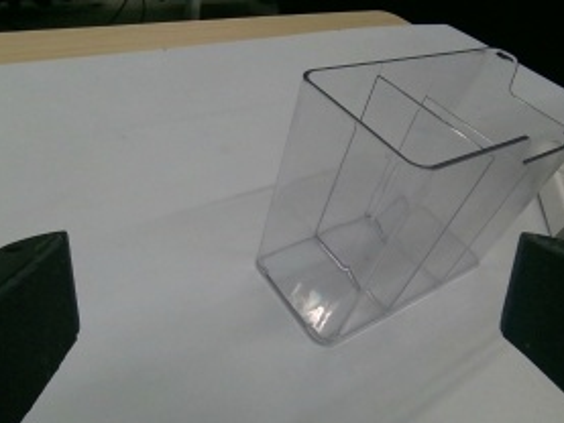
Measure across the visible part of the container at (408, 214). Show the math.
Physical size: about 15.9 cm
Edge pixels: (263, 272), (515, 69)
Apparent size = sqrt((515 - 263)^2 + (272 - 69)^2) = 324 px
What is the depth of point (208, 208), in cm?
25.0
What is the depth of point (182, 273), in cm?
21.5
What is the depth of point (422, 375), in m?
0.201
